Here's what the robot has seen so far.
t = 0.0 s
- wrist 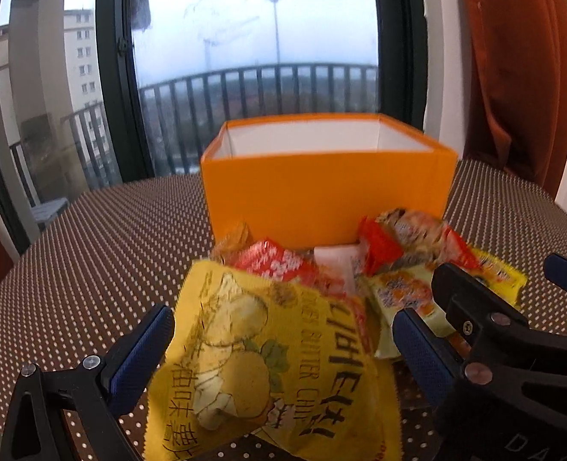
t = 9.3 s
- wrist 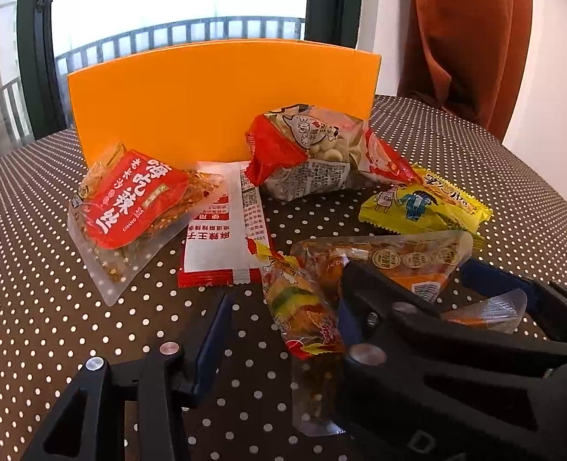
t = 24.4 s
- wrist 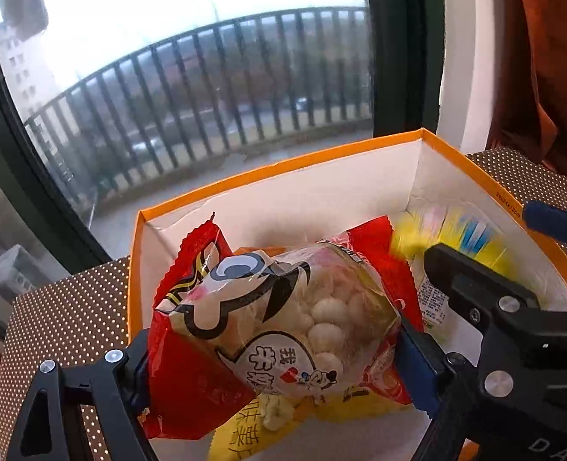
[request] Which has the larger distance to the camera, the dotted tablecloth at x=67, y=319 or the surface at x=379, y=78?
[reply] the surface at x=379, y=78
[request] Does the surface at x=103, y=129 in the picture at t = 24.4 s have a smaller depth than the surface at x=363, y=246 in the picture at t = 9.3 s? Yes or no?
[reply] no
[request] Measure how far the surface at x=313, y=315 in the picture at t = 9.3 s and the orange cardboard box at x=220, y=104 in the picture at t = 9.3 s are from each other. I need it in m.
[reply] 0.184 metres
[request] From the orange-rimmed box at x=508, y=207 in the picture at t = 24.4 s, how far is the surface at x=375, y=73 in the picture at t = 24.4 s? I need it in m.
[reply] 0.408 metres
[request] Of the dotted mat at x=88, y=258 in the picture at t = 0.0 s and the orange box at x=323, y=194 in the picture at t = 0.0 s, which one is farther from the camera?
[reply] the dotted mat
